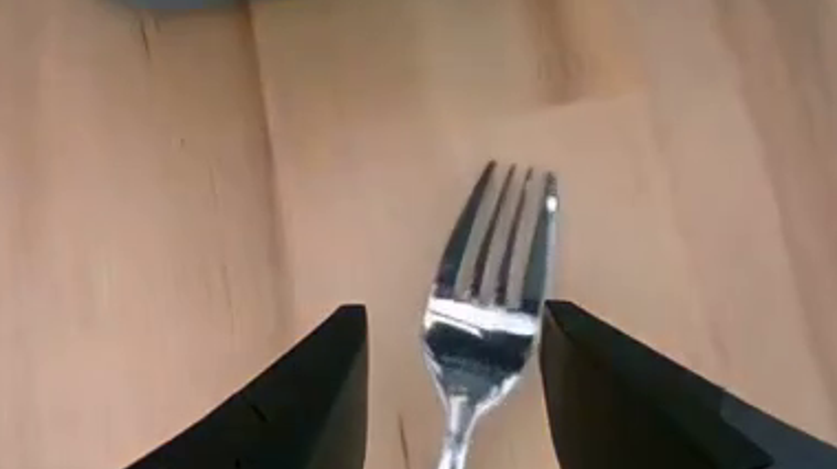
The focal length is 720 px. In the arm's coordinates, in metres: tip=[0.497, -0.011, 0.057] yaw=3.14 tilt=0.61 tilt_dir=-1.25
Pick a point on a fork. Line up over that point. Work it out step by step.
Fork: pixel (483, 296)
Spot straight below the gripper: (487, 335)
Gap right in the image: about -0.001 m
Gap up in the image: about 0.009 m
Image right, in the arm's axes = (cos(yaw), sin(yaw)) = (cos(3.14), sin(3.14)) = (-1.000, 0.002)
Image up, in the arm's axes = (-sin(yaw), cos(yaw)) = (-0.002, -1.000)
Move = gap right * image right + gap up * image up = -0.001 * (-1.000, 0.002) + 0.009 * (-0.002, -1.000) = (0.001, -0.009) m
New position = tip + move = (0.497, -0.011) + (0.001, -0.009) = (0.498, -0.020) m
Length of the move = sqrt(0.001^2 + (-0.009)^2) = 0.009 m
Lined up already (within 0.02 m)? 0.009 < 0.02, so yes
